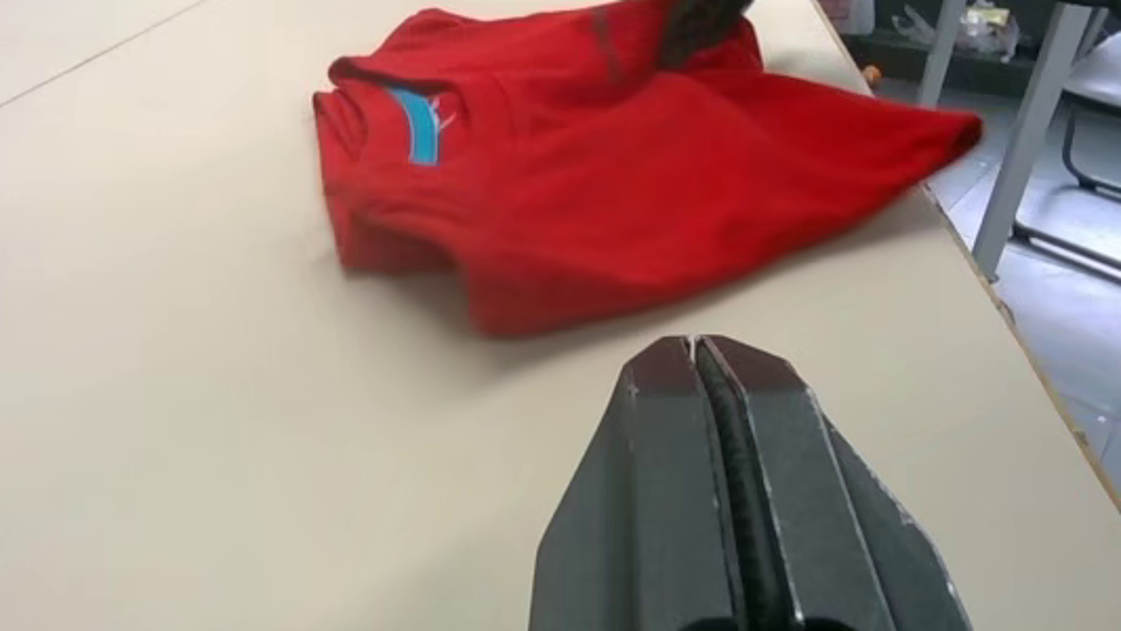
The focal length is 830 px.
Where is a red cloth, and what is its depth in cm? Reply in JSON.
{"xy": [596, 186], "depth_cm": 27.6}
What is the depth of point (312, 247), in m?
0.264
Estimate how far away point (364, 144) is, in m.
0.306
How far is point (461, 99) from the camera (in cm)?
32.9
